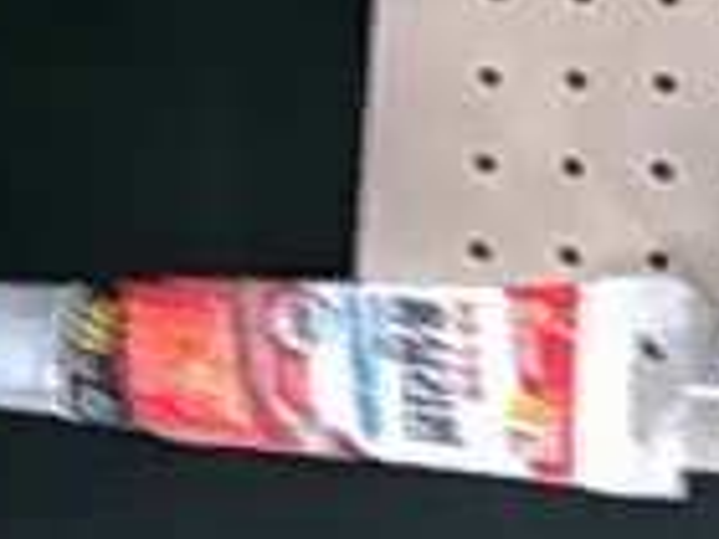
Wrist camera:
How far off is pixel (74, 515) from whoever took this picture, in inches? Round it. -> 18 inches from the camera.
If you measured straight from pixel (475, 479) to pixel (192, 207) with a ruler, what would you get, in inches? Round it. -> About 6 inches, straight-line.
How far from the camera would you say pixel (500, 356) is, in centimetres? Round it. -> Its depth is about 27 centimetres.
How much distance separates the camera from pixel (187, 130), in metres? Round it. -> Its depth is about 0.46 metres.
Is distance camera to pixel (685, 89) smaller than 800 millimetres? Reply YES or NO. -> YES
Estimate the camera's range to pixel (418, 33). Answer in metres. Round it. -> Roughly 0.37 metres.
